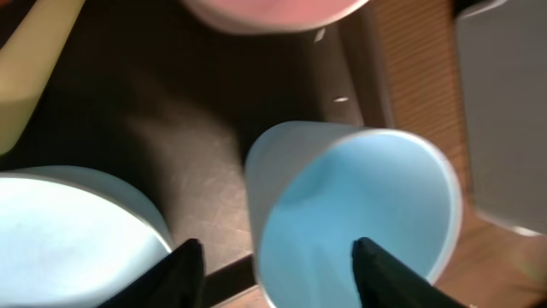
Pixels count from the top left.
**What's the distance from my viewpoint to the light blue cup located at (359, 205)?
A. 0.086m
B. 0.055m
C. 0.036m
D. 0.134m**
D. 0.134m

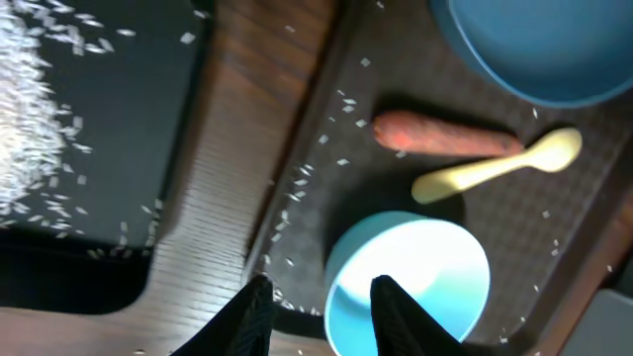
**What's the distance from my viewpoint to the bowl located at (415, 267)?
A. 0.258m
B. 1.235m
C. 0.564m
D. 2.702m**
A. 0.258m

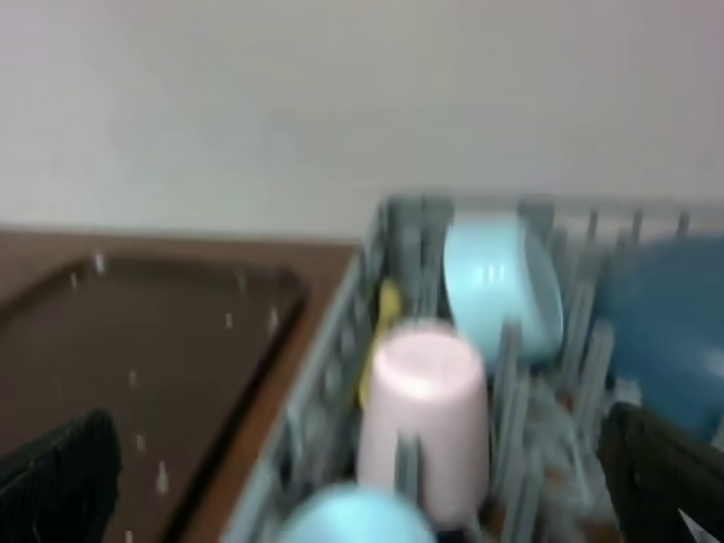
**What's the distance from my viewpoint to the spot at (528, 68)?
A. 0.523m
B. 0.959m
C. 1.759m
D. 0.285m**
A. 0.523m

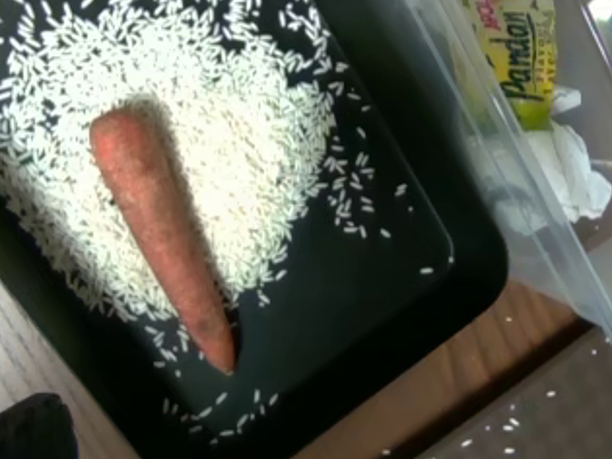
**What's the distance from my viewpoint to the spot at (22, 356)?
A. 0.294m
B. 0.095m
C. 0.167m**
A. 0.294m

